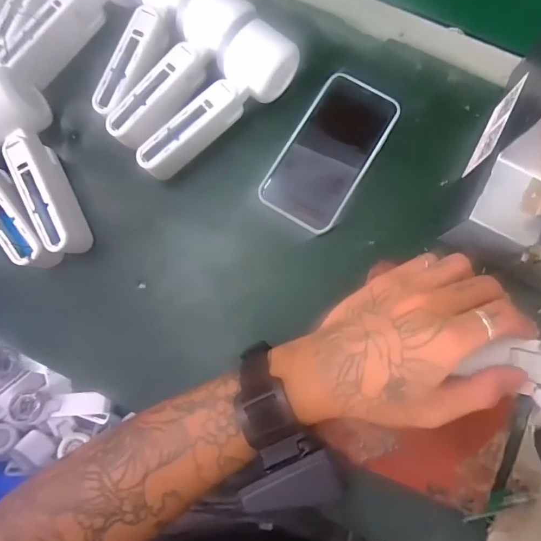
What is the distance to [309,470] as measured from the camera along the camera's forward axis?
10.82 inches

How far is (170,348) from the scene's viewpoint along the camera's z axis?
0.42 metres

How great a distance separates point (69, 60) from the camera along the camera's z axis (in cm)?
39.7

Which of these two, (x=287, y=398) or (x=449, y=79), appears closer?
(x=287, y=398)

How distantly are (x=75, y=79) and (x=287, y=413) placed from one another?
13.91 inches

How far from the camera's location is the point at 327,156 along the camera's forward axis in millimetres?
374

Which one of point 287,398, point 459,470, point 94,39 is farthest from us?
point 94,39

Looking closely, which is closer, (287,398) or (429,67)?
(287,398)

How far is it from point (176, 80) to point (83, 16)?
0.12m

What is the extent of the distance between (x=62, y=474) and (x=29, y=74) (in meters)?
0.32

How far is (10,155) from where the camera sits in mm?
351

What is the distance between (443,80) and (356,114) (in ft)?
0.29

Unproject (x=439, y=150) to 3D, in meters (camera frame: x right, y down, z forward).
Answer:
(0.160, -0.113, 0.386)

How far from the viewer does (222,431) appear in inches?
11.26

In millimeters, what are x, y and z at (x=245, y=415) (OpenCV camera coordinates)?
(-15, 92, 284)

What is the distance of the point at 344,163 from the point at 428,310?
6.52 inches

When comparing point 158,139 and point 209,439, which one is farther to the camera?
point 158,139

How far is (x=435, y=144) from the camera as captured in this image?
1.267ft

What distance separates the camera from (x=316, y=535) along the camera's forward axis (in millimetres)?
464

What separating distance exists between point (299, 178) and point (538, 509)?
0.32 metres

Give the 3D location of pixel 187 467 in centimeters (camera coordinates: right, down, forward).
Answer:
(-5.2, 12.5, 28.9)

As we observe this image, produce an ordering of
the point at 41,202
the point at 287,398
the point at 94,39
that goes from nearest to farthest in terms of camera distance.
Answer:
the point at 287,398 → the point at 41,202 → the point at 94,39

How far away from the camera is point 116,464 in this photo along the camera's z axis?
0.955 ft
